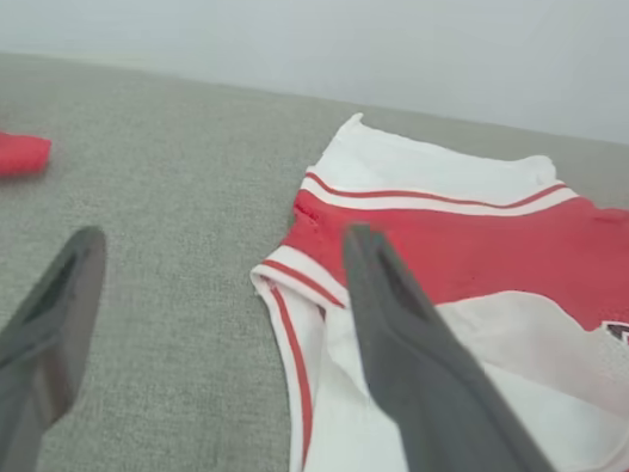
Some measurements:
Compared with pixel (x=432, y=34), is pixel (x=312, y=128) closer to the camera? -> yes
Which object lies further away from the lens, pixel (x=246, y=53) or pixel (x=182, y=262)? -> pixel (x=246, y=53)
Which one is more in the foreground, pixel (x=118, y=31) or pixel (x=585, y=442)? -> pixel (x=585, y=442)
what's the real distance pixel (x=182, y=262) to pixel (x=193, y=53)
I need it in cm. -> 39.9 cm
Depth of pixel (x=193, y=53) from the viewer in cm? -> 59.0 cm
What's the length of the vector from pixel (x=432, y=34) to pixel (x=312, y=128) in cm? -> 27.9 cm
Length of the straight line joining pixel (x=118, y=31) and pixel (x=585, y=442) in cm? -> 54.0 cm
